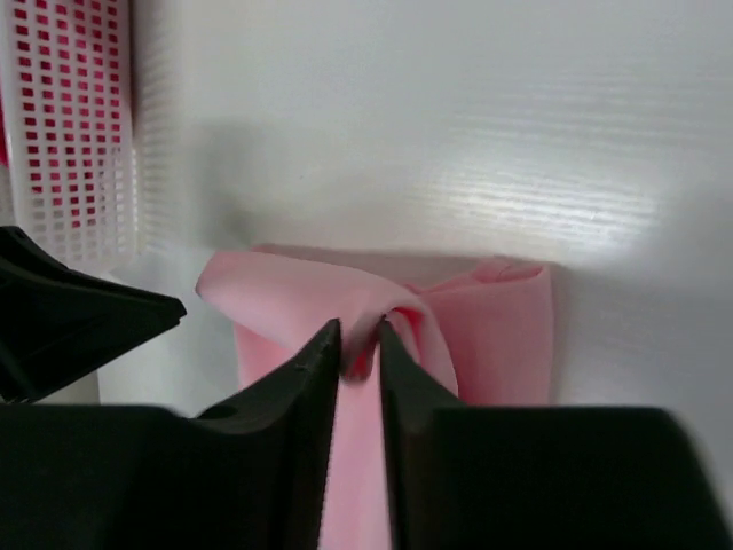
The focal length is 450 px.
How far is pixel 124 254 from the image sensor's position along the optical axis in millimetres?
441

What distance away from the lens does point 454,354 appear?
0.189m

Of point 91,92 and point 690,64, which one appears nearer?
point 690,64

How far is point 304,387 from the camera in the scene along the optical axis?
0.293 feet

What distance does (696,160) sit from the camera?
14.9 cm

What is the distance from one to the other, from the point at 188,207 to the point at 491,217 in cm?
26.9

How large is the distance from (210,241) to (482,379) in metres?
0.250

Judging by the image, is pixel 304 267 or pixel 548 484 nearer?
pixel 548 484

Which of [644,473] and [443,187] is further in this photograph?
[443,187]

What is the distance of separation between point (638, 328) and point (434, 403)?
12.3 cm

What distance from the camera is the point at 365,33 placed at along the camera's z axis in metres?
0.228

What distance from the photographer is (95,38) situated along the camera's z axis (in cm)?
36.5

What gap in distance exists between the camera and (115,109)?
390 millimetres

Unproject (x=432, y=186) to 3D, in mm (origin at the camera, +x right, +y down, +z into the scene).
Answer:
(27, -41, 216)

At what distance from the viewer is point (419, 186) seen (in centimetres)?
22.1

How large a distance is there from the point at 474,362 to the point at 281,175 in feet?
0.567

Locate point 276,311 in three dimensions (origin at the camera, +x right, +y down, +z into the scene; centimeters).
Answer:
(-5.1, 2.0, 23.0)

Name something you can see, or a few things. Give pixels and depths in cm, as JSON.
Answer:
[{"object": "pink t-shirt", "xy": [493, 321], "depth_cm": 18.5}]
